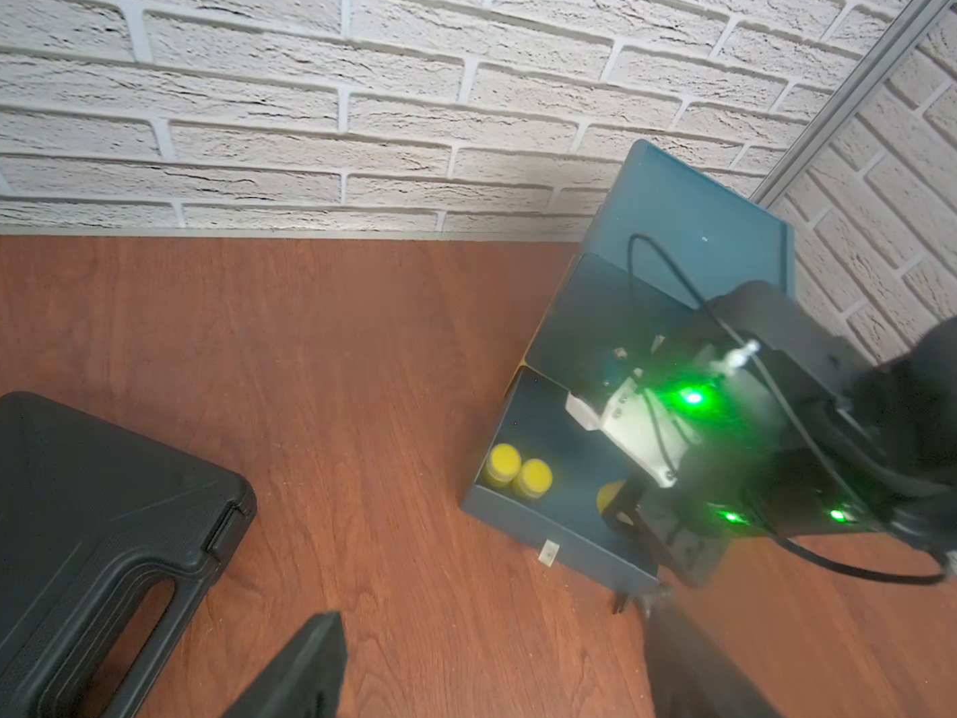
Tell me the distance from the viewpoint to the black case located at (38, 545). (Unit: millimetres) Leave out the unit.
293
Determine the left-right offset of the black case located at (38, 545) from the fingertips. (Unit: millimetres) Leave out the unit. Positive means right.
-299
